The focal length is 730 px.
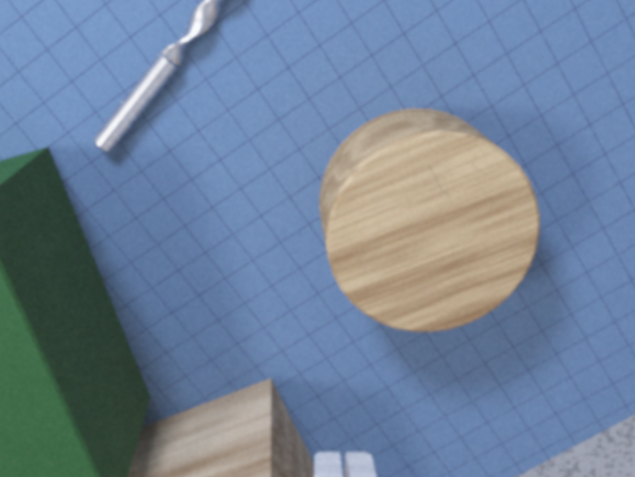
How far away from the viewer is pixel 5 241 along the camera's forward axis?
17.8 centimetres

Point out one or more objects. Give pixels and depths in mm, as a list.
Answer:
- cylinder (427, 221): 203 mm

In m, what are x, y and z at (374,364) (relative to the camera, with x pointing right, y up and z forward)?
(0.020, -0.045, 0.259)

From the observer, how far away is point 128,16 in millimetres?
214

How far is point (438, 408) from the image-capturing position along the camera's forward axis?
0.874ft

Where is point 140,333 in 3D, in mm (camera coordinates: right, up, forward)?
(-62, -33, 249)

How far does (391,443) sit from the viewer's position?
0.271 meters

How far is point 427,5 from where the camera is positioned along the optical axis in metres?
0.218

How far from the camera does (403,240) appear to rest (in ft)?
0.670

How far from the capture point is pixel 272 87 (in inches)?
8.80

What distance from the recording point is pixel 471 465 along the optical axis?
27.6 centimetres
